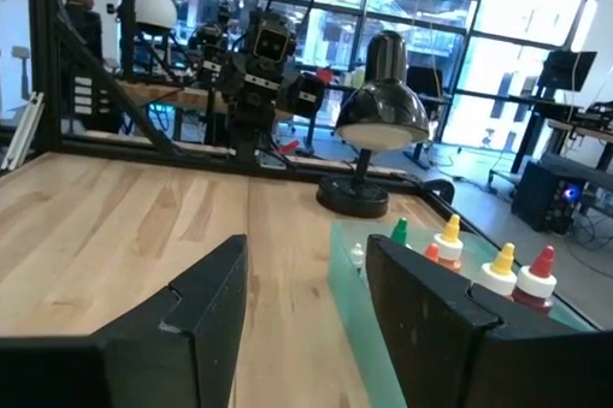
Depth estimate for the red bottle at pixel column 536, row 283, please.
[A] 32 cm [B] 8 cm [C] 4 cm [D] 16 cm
A
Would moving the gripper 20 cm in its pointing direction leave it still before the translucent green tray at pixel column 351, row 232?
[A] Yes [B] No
A
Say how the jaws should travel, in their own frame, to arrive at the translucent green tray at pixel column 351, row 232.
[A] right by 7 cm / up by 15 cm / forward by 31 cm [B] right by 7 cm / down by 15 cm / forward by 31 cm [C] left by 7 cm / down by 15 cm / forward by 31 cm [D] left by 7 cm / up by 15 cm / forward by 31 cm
B
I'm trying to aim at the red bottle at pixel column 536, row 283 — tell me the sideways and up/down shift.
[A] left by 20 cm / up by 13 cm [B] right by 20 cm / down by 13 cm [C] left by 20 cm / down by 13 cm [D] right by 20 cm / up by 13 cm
B
